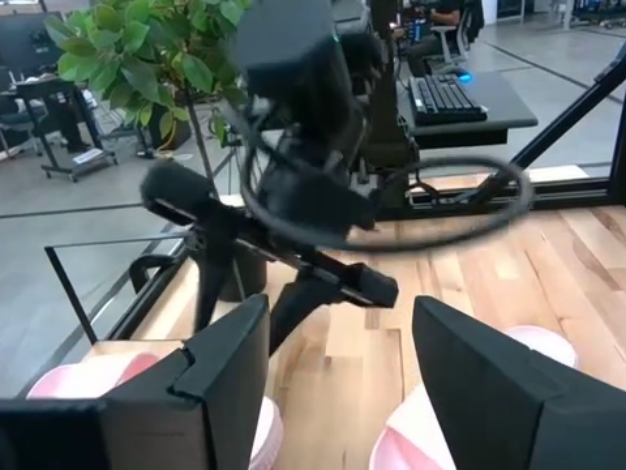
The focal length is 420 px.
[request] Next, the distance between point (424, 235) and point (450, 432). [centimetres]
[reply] It comes to 68 centimetres.
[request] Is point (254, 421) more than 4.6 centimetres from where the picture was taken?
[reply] Yes
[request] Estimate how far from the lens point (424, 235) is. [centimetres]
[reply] About 75 centimetres from the camera.
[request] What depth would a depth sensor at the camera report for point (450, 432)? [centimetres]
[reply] Approximately 9 centimetres.
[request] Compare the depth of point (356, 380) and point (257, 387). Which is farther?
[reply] Probably point (356, 380).
